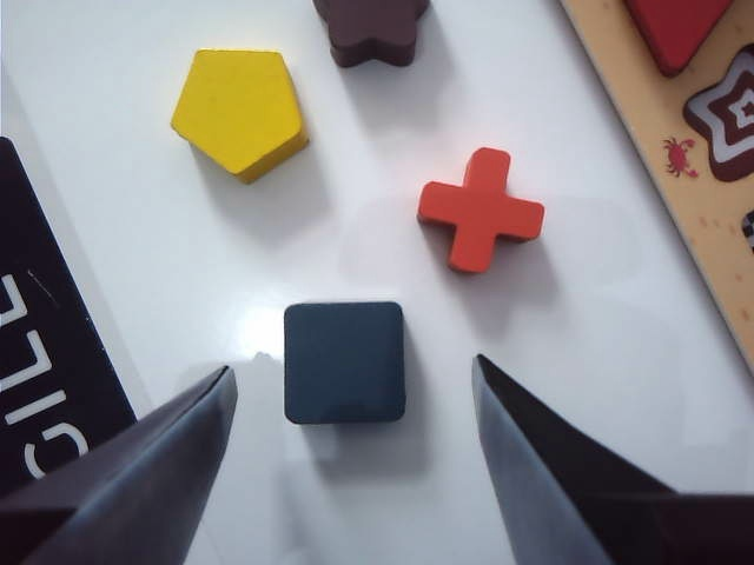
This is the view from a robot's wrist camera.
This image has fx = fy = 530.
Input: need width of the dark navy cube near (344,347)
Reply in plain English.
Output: The dark navy cube near (344,347) has a width of 3.2 centimetres.
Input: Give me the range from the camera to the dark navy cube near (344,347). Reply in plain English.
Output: The dark navy cube near (344,347) is at a depth of 14.5 centimetres.
